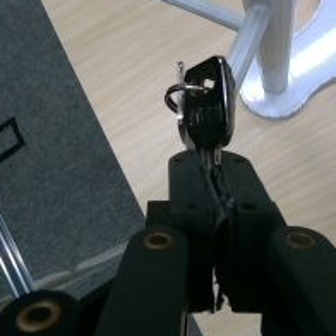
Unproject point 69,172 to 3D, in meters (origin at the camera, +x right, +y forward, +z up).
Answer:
(-0.279, 1.064, -0.012)

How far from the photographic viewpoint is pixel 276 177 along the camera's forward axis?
12.24 inches

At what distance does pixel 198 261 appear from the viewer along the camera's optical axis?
81 mm

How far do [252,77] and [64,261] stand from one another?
93.1 cm

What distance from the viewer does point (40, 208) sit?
1096 mm

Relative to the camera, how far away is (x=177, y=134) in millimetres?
334

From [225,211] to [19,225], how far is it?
1140mm

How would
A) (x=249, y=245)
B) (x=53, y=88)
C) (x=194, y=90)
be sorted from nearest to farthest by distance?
(x=249, y=245), (x=194, y=90), (x=53, y=88)

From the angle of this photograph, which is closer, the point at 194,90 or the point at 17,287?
the point at 194,90

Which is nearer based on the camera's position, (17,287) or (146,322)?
(146,322)

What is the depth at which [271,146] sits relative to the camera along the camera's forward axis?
0.31 m

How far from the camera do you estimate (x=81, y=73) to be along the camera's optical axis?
35.8 cm

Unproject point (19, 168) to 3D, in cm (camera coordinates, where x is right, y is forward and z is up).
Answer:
(-43.7, 110.9, -0.2)

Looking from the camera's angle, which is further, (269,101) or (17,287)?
(17,287)

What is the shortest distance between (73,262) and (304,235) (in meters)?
1.08

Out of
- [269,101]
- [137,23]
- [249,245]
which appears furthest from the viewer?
[137,23]

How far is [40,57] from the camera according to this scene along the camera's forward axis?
1074 millimetres

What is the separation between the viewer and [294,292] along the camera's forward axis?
0.06 meters

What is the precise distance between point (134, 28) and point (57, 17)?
0.08 metres

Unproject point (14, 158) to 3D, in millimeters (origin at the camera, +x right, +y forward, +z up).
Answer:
(-454, 1112, 29)

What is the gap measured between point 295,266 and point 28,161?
44.19 inches

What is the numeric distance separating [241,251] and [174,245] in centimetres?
1.7

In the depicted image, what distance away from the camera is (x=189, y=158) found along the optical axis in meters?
0.12
